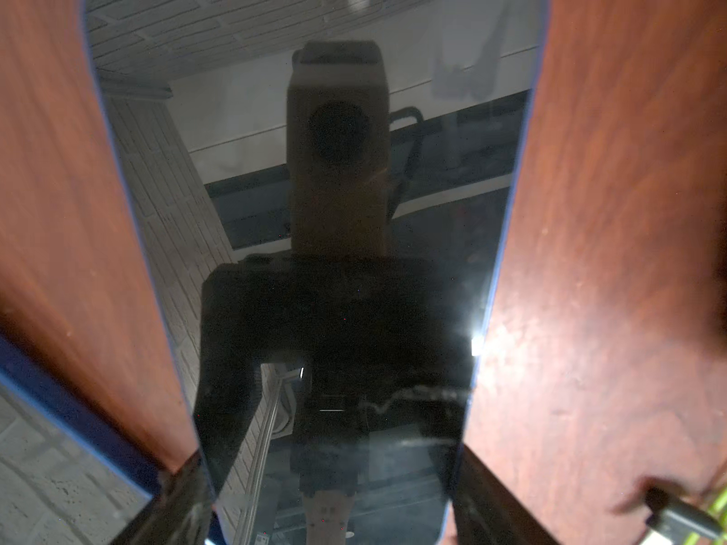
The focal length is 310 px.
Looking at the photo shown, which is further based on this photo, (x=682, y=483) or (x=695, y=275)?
(x=682, y=483)

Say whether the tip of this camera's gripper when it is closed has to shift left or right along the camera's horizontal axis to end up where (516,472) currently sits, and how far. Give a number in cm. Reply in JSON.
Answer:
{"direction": "right", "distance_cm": 5.9}

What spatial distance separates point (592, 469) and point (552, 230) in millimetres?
80

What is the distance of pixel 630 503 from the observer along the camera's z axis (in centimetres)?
11.2

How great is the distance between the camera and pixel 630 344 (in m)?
0.088

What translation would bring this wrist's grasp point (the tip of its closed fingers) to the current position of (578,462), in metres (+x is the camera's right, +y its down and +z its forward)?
(0.078, 0.004, 0.010)

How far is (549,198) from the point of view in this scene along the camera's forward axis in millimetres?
74

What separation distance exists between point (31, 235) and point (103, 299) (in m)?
0.022

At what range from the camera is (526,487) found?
0.106 meters

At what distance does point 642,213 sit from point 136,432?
14.9cm

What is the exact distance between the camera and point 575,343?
8.7cm

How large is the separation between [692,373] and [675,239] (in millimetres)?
40

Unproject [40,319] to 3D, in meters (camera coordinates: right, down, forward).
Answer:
(-0.088, 0.012, 0.074)

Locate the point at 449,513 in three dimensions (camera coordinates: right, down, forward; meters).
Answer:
(0.024, 0.063, 0.087)

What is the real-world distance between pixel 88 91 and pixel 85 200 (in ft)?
0.073

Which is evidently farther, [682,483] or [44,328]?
[682,483]

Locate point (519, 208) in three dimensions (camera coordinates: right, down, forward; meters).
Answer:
(0.035, -0.014, 0.074)

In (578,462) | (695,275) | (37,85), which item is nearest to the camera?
(37,85)

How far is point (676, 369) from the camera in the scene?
9.2 centimetres

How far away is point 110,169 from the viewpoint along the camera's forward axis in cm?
6.5

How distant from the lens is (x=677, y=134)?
0.071 meters

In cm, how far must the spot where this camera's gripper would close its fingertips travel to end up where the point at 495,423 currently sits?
5.0

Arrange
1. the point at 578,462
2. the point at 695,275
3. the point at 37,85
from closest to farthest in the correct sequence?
1. the point at 37,85
2. the point at 695,275
3. the point at 578,462

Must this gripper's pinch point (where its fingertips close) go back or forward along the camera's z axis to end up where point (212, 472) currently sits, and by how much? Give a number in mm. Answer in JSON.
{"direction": "back", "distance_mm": 21}

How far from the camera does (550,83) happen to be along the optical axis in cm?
6.5

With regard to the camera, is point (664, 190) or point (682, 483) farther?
point (682, 483)
